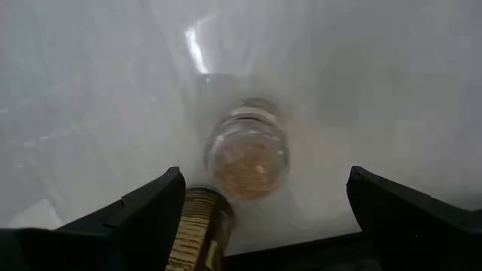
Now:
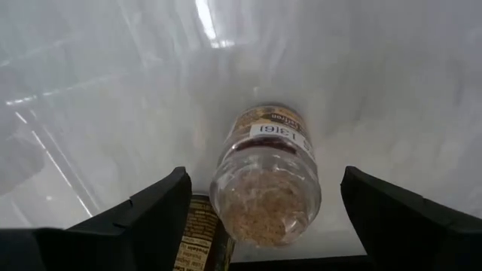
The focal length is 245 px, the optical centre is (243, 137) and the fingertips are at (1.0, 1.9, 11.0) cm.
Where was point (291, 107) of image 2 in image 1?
[272, 102]
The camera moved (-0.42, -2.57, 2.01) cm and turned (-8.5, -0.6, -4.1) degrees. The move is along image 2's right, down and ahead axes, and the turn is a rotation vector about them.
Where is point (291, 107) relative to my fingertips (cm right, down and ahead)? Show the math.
Match in image 1: (272, 102)
Lens distortion: small
Corrected for the turn = (272, 102) rotated by (8.5, 0.6, 4.1) degrees = (279, 66)
Disparity in y = 66 - 107 = -41 px
Pixels from centre = 66 - 137 = -71 px
Depth = (focal length * move down - pixels from centre * move ahead) / disparity = (245 * (-2.57) - (-71) * 2.01) / (-41) = (-629.65 - (-142.71)) / (-41) = -486.94 / (-41) = 11.9 cm
Right of the camera = (x - centre x) * depth / focal length = (291 - 243) * 11.9 / 245 = 2.3 cm
Down from the camera = (y - centre y) * depth / focal length = (107 - 137) * 11.9 / 245 = -1.5 cm
From the fingertips = (right, down, depth) - fingertips = (2.3, -1.5, 11.9) - (1.0, 1.9, 11.0) = (1.3, -3.4, 0.9) cm
Between the fingers? no
